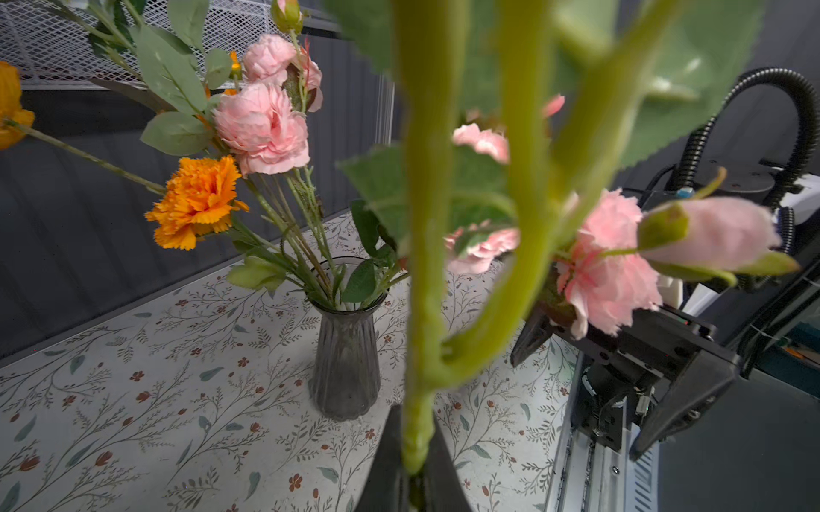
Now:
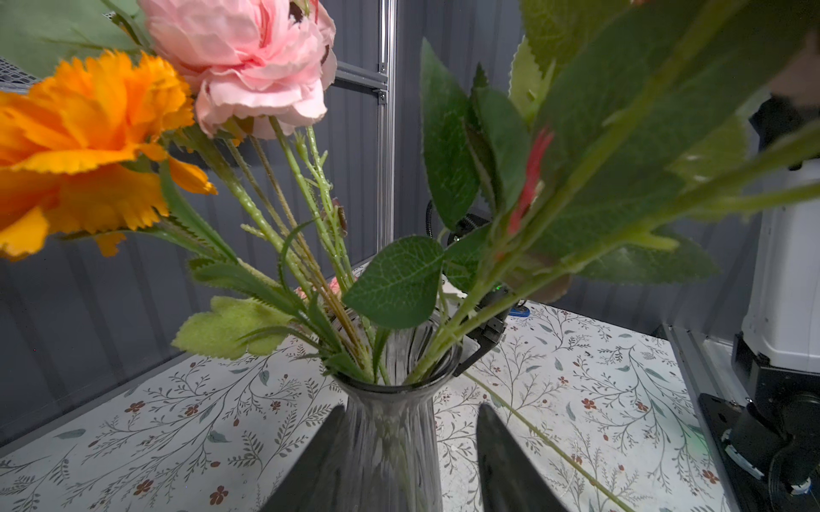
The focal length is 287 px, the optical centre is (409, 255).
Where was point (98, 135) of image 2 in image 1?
[210, 205]
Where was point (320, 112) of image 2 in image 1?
[306, 162]
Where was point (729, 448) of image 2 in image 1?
[584, 377]
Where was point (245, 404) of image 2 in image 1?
[258, 310]
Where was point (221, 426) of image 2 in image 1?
[242, 322]
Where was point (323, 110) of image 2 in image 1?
[307, 160]
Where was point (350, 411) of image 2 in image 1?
[322, 324]
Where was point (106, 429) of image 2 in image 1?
[165, 315]
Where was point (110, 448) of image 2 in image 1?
[170, 327]
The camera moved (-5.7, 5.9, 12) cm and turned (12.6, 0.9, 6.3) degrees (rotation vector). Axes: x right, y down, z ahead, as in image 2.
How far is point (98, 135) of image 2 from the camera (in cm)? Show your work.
In image 1: (210, 205)
Lens distortion: small
Corrected for the turn = (210, 205) rotated by (-12.6, -0.9, -6.3) degrees = (204, 291)
Disparity in y = 291 - 135 = 156 px
Pixels from centre = 291 - 255 = 36 px
Depth = (focal length × move down - pixels from centre × move ahead) / disparity = (287 × 5.9 - 36 × 12) / 156 = (1693.3 - 432) / 156 = 1261.3 / 156 = 8.1 cm
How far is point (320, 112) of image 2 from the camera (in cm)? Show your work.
In image 1: (306, 162)
Lens distortion: small, but non-square pixels can throw off triangulation
Depth by eye ≈ 14.6 cm
